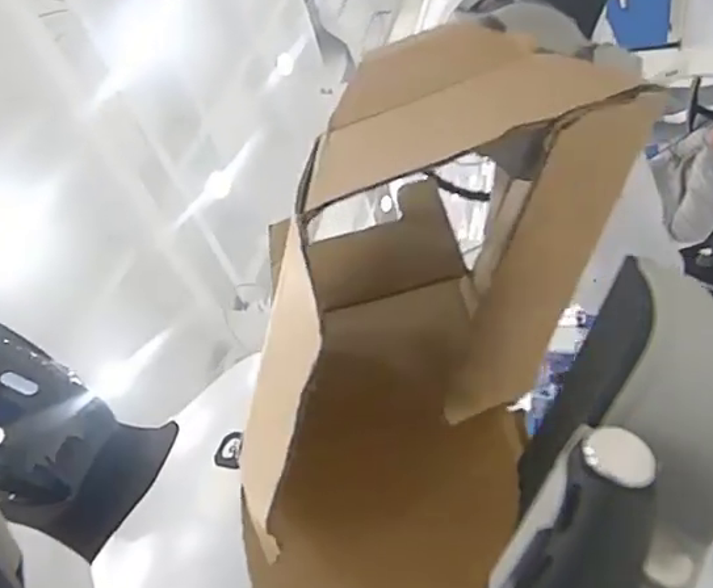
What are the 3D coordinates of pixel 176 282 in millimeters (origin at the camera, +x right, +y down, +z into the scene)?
(-1189, -101, 4360)

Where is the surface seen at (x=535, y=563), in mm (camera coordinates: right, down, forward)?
(21, 30, 77)

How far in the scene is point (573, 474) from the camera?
83 mm

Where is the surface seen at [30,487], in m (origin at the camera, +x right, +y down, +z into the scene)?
(-0.270, 0.168, 0.511)

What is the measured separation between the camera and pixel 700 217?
145.0 cm

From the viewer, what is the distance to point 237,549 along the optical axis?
0.443m

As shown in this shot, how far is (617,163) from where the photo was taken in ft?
0.546

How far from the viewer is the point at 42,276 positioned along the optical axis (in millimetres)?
3535

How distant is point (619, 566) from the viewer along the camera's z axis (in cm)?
7.6

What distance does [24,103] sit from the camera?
3.347 meters

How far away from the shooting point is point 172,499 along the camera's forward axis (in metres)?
0.487

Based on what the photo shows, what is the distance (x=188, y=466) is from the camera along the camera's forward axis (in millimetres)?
499
